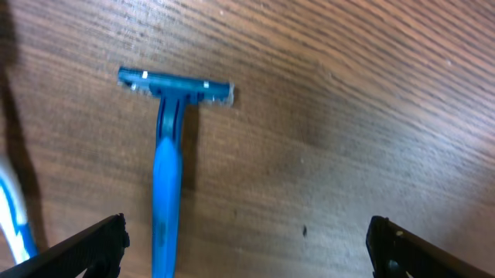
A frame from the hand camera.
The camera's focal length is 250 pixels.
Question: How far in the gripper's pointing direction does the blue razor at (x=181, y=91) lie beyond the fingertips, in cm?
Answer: 1.9 centimeters.

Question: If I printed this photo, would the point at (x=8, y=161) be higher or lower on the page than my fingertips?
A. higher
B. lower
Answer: A. higher

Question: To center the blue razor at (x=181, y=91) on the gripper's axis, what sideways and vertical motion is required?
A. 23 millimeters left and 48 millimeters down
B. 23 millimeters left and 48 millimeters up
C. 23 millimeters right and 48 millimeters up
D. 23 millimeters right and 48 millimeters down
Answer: B. 23 millimeters left and 48 millimeters up

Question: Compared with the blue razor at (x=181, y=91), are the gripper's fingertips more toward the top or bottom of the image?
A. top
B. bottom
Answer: B. bottom

